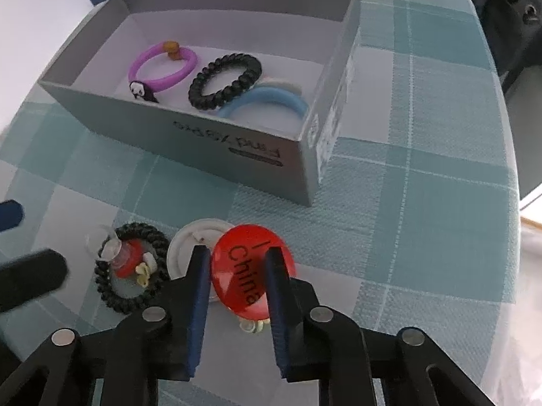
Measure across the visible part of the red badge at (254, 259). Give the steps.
Real span ≈ 3.5 cm
Endpoints: (226, 306), (272, 232)
Span in pixels = √((272 - 226)² + (306 - 232)²) = 87 px
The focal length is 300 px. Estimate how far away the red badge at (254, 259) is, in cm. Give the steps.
Distance = focal length × real span / span in pixels = 300 × 3.5 / 87 = 12.1 cm
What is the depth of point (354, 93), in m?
0.167
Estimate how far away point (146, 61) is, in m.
0.230
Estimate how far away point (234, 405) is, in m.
0.112
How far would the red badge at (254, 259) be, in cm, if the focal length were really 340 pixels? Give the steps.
Distance = focal length × real span / span in pixels = 340 × 3.5 / 87 = 13.7 cm
